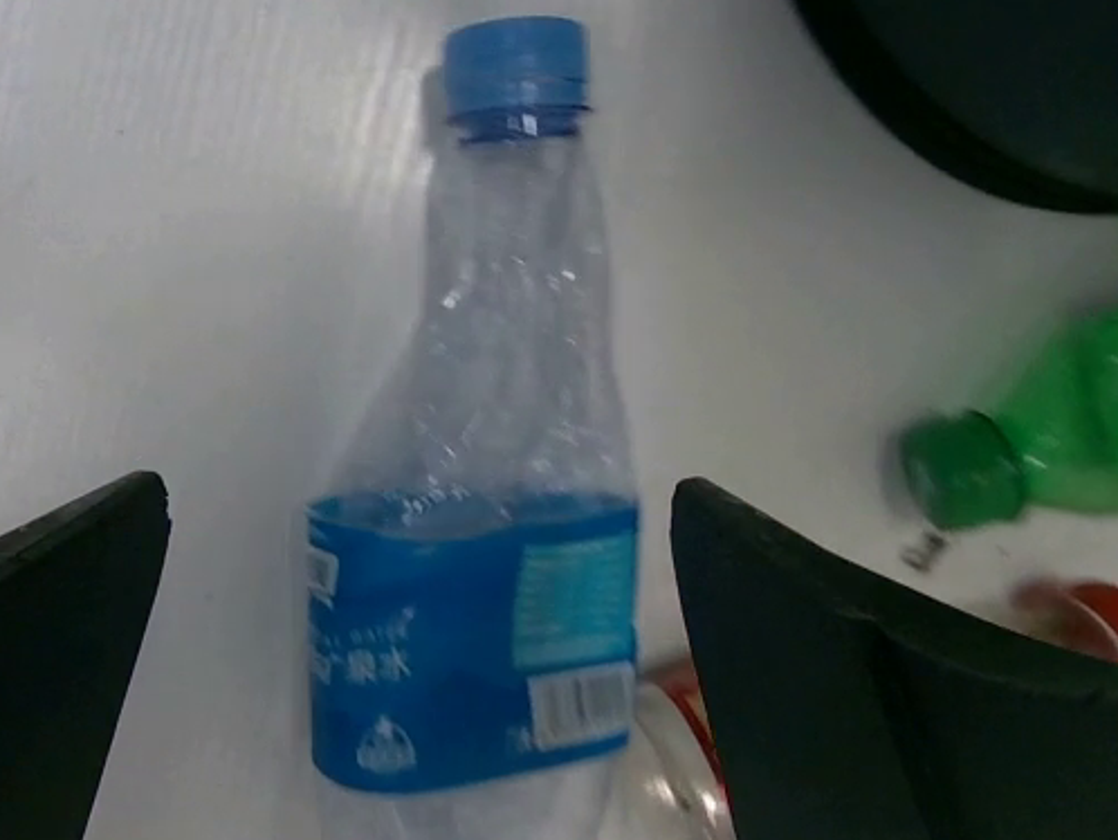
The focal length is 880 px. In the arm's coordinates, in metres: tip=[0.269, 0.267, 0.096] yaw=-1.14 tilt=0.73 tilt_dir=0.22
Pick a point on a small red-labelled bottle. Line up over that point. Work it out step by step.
Small red-labelled bottle: at (699, 771)
Spot straight below the gripper: (371, 406)
Error right in the image ≈ 0.073 m
Error up in the image ≈ -0.083 m
Image right, in the arm's axes = (cos(yaw), sin(yaw)) = (cos(-1.14), sin(-1.14)) = (0.418, -0.909)
Image up, in the arm's axes = (-sin(yaw), cos(yaw)) = (0.909, 0.418)
Move = error right × image right + error up × image up = 0.073 × (0.418, -0.909) + (-0.083) × (0.909, 0.418) = (-0.045, -0.101) m
Target = tip + move = (0.269, 0.267) + (-0.045, -0.101) = (0.224, 0.166) m
Distance to move = √((-0.045)² + (-0.101)²) = 0.111 m
Lined up already (within 0.02 m)? 0.111 ≥ 0.02, so no
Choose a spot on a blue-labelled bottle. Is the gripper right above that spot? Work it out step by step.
Blue-labelled bottle: at (486, 594)
Spot straight below the gripper: (371, 406)
Error right in the image ≈ 0.023 m
Error up in the image ≈ -0.039 m
Image right, in the arm's axes = (cos(yaw), sin(yaw)) = (cos(-1.14), sin(-1.14)) = (0.418, -0.909)
Image up, in the arm's axes = (-sin(yaw), cos(yaw)) = (0.909, 0.418)
Move = error right × image right + error up × image up = 0.023 × (0.418, -0.909) + (-0.039) × (0.909, 0.418) = (-0.026, -0.037) m
Target = tip + move = (0.269, 0.267) + (-0.026, -0.037) = (0.243, 0.230) m
Distance to move = √((-0.026)² + (-0.037)²) = 0.045 m
Lined up (within 0.02 m)? 0.045 ≥ 0.02, so no
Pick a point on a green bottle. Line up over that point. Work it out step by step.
Green bottle: at (1058, 423)
Spot straight below the gripper: (371, 406)
Error right in the image ≈ 0.178 m
Error up in the image ≈ -0.005 m
Image right, in the arm's axes = (cos(yaw), sin(yaw)) = (cos(-1.14), sin(-1.14)) = (0.418, -0.909)
Image up, in the arm's axes = (-sin(yaw), cos(yaw)) = (0.909, 0.418)
Move = error right × image right + error up × image up = 0.178 × (0.418, -0.909) + (-0.005) × (0.909, 0.418) = (0.070, -0.164) m
Target = tip + move = (0.269, 0.267) + (0.070, -0.164) = (0.339, 0.103) m
Distance to move = √(0.070² + (-0.164)²) = 0.178 m
Lined up already (within 0.02 m)? 0.178 ≥ 0.02, so no
